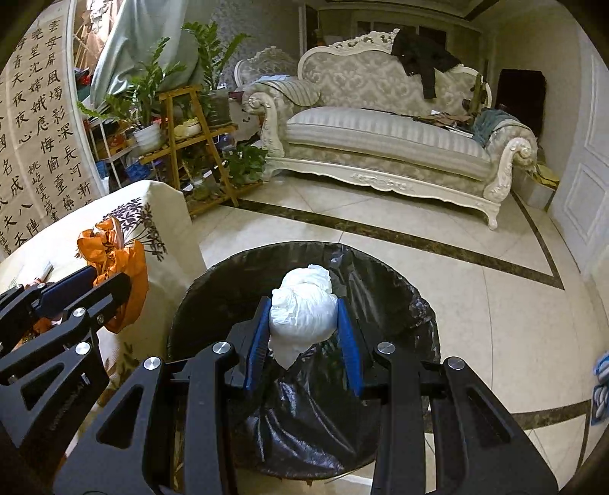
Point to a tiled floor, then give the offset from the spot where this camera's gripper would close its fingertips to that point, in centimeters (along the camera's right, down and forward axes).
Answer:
(476,289), offset (78.9, 16.7, 73.4)

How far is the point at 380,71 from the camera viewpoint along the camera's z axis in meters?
1.38

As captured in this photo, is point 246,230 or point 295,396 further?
point 246,230

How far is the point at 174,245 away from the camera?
32.6 cm

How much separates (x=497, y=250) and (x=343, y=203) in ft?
3.29

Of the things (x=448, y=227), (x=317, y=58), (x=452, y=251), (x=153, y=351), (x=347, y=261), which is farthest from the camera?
(x=317, y=58)

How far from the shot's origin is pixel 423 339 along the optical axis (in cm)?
20.0

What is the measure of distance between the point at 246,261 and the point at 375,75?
184.5 centimetres

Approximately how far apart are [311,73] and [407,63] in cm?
80.2

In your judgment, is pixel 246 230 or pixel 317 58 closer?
pixel 246 230

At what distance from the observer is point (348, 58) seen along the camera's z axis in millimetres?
1429

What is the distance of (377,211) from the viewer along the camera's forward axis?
1.31 metres

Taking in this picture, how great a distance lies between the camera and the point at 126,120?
0.82m

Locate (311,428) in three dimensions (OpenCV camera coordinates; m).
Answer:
(0.005, 0.156, 0.156)

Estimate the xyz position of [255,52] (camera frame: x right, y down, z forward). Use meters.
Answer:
(-0.706, -2.735, 2.425)

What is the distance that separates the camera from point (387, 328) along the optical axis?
0.26 metres

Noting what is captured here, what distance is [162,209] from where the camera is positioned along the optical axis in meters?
0.33

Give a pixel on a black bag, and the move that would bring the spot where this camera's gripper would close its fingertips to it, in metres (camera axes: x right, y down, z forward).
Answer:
(305,400), offset (-0.002, 0.111, 0.060)

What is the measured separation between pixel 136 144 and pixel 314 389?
129.6 cm
